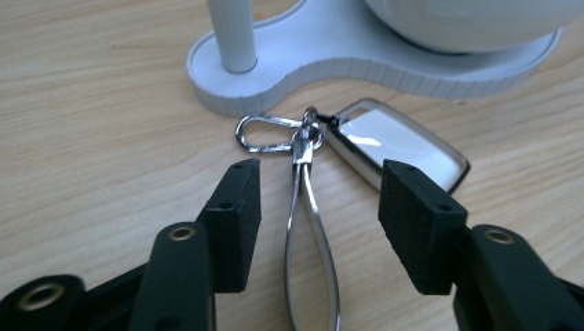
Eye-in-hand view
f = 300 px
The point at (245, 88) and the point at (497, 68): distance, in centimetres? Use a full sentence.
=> The segment joining the point at (245, 88) and the point at (497, 68) has a length of 19.0 cm.
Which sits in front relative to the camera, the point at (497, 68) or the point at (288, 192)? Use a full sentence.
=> Between the point at (497, 68) and the point at (288, 192), the lens is nearest to the point at (288, 192).
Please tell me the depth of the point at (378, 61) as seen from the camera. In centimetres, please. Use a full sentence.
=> In camera coordinates, the point at (378, 61) has a depth of 22.6 cm.
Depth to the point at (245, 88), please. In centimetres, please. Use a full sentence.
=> The camera is separated from the point at (245, 88) by 20.2 cm.
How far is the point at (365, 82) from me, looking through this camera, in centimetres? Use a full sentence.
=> The point at (365, 82) sits 23.6 cm from the camera.
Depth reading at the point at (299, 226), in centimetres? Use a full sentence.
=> The estimated depth of the point at (299, 226) from the camera is 17.2 cm.
